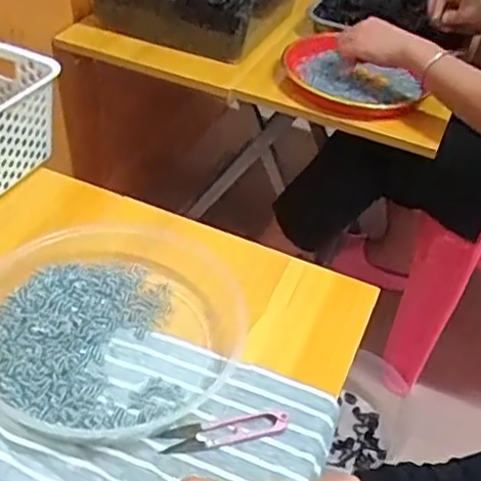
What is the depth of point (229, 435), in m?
0.514
